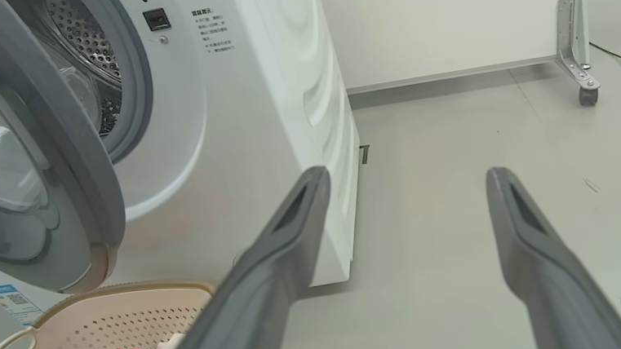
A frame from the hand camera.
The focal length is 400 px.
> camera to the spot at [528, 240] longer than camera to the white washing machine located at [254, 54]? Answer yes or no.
No
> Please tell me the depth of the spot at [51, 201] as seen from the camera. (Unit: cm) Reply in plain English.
That's 35.7 centimetres.
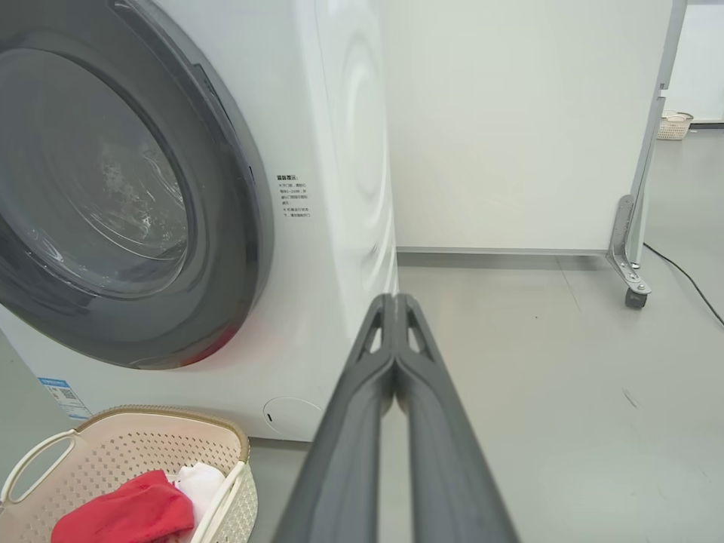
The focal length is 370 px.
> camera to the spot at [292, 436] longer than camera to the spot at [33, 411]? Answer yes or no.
No
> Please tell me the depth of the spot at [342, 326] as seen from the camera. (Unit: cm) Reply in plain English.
That's 45.6 centimetres.
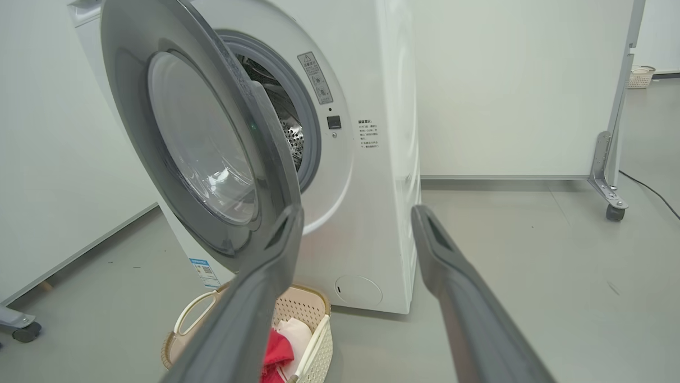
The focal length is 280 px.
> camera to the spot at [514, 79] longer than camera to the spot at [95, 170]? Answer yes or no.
No
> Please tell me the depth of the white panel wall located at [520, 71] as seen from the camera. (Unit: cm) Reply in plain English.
That's 80.1 centimetres.
